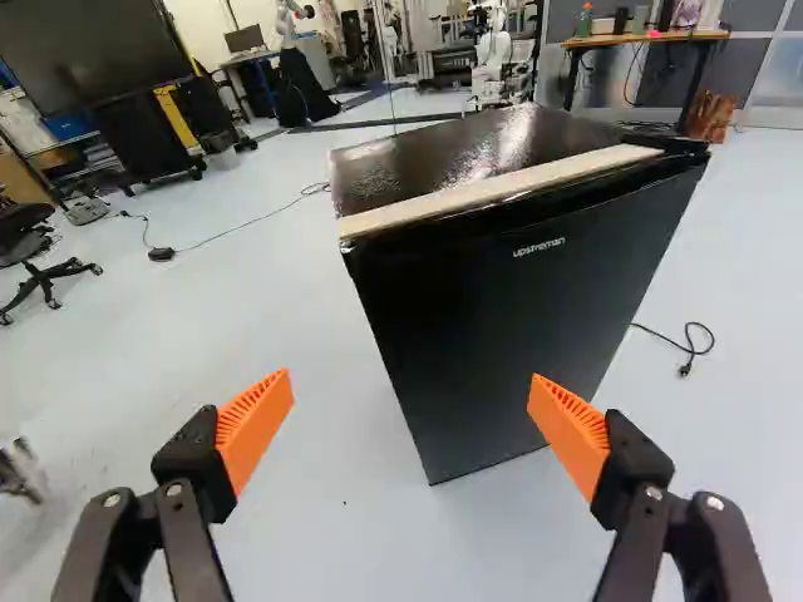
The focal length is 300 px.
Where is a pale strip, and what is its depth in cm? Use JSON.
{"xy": [502, 193], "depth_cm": 36.3}
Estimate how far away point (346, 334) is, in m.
1.33
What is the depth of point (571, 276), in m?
0.43
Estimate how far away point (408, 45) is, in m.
6.49
